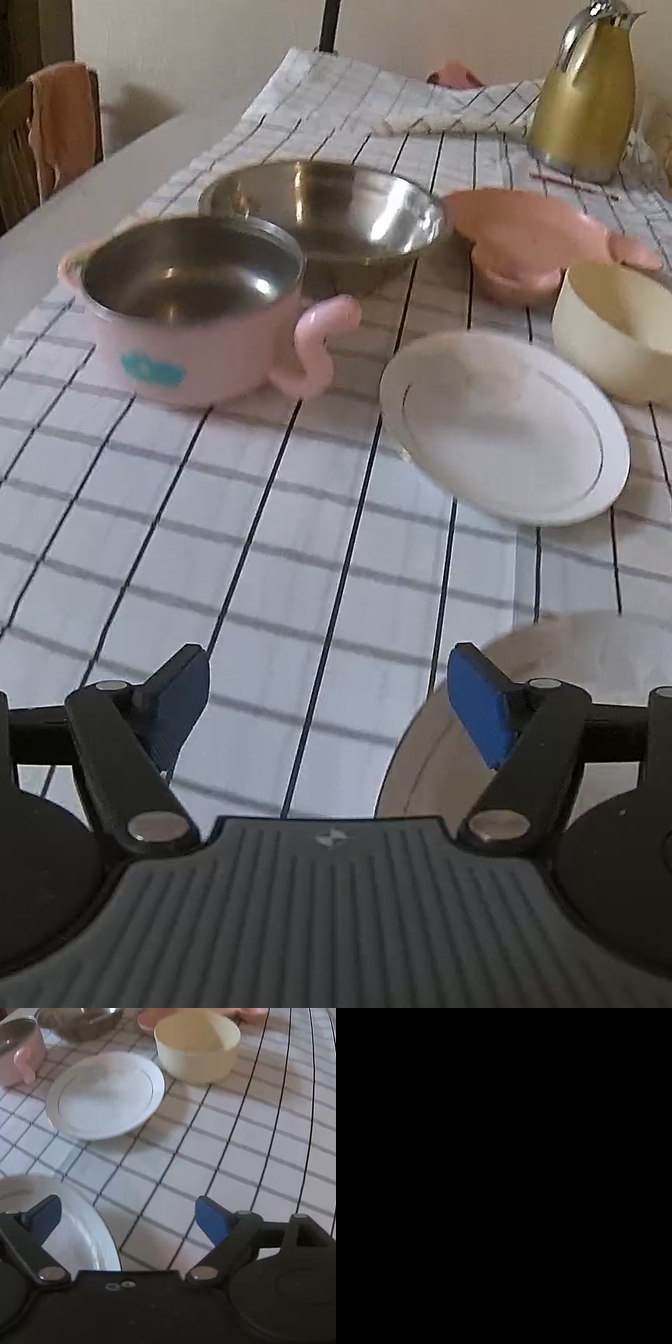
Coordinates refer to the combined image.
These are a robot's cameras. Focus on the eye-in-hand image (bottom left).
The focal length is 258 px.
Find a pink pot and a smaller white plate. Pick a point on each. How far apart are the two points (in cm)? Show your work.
Pink pot: at (10, 1052), depth ≈ 33.1 cm
Smaller white plate: at (105, 1096), depth ≈ 34.5 cm
Difference across the image ≈ 15.6 cm
Depth difference = 34.5 - 33.1 = 1.4 cm
Distance = √(difference across the image² + depth difference²) = √(15.6² + 1.4²) = 15.7 cm
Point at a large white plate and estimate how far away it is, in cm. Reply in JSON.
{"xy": [79, 1235], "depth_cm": 23.0}
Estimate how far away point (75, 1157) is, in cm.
29.7
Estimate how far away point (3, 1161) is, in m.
0.311
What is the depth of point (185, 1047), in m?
0.365
